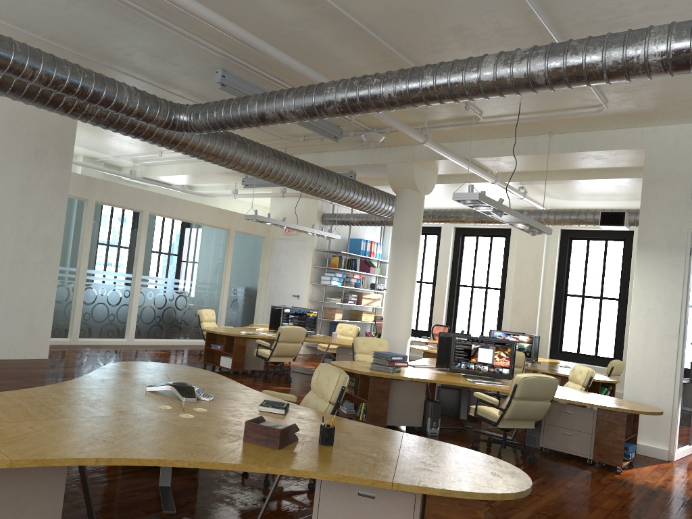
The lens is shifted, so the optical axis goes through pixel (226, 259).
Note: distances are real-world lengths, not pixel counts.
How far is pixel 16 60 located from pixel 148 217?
8052mm

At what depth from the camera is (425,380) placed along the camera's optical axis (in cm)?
736

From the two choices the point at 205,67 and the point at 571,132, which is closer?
the point at 205,67

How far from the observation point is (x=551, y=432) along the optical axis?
7329 mm

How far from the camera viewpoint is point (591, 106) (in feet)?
25.4

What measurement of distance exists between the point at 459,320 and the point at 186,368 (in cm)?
1907

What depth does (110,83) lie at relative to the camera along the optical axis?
21.0ft

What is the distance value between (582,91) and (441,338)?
3594 mm

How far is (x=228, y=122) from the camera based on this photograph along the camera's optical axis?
6699 mm

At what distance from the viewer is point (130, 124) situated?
287 inches

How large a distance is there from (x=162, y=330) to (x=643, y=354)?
9.43 meters

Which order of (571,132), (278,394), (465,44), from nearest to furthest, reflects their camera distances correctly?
1. (278,394)
2. (465,44)
3. (571,132)

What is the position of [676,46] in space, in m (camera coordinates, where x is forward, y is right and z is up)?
(3.90, 2.93, 1.38)

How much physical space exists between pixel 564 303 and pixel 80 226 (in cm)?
1207

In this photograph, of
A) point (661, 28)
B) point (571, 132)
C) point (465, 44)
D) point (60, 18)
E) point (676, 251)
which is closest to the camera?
point (661, 28)

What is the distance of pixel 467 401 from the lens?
9100 millimetres

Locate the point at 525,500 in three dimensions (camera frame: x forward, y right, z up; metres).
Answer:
(5.39, 2.69, -2.17)

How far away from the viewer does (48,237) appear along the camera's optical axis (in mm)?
10137

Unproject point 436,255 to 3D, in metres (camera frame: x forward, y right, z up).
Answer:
(17.48, 6.14, 0.13)

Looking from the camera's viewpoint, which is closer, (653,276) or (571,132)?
(653,276)

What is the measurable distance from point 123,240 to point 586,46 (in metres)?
10.3

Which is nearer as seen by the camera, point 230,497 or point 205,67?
point 230,497

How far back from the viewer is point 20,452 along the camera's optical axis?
2.82 metres
